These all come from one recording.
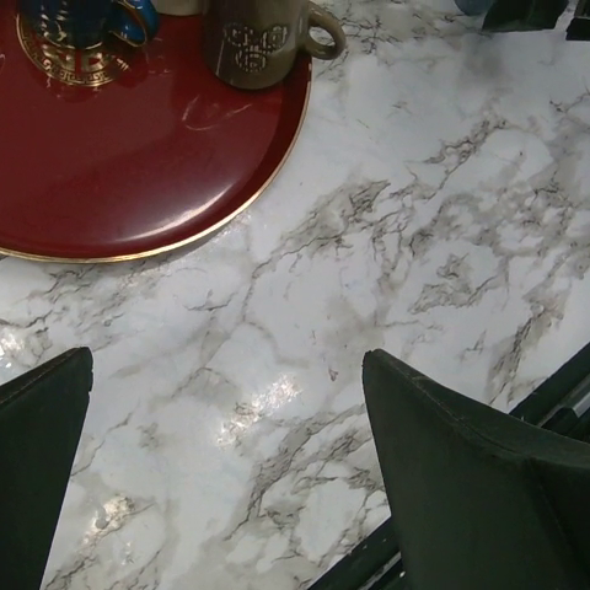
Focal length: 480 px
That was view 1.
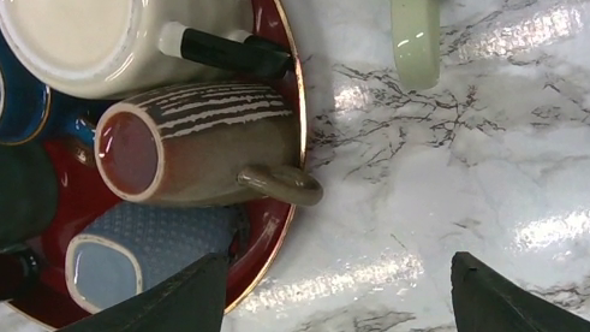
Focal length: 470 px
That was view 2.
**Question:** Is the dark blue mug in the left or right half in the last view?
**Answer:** Left.

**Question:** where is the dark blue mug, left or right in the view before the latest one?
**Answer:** Left.

